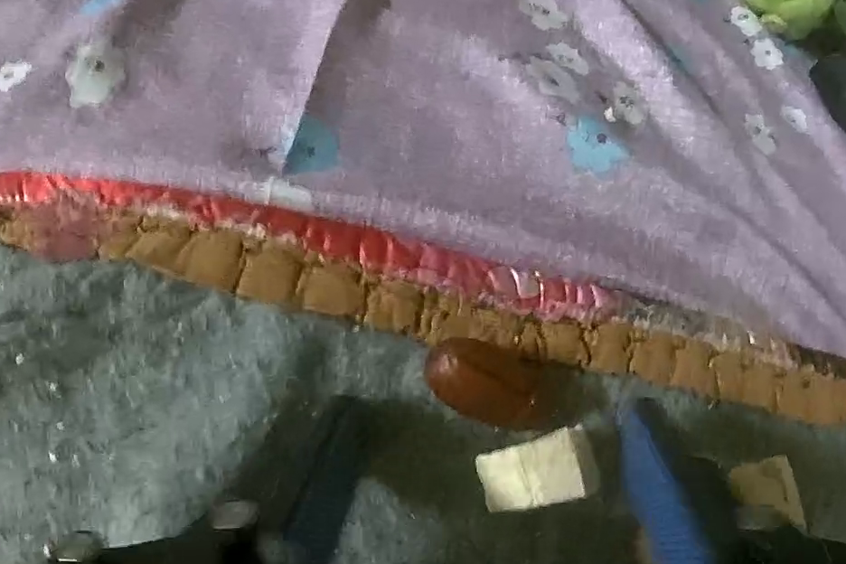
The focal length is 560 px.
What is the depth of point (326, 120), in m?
0.16
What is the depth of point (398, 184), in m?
0.15
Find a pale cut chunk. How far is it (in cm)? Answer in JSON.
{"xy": [534, 467], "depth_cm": 10.6}
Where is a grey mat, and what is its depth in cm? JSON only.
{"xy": [139, 411], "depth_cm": 10.7}
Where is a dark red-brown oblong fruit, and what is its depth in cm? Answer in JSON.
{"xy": [487, 381], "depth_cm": 12.1}
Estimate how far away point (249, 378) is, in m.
0.12
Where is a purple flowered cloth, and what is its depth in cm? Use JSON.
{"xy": [410, 50], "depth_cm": 17.9}
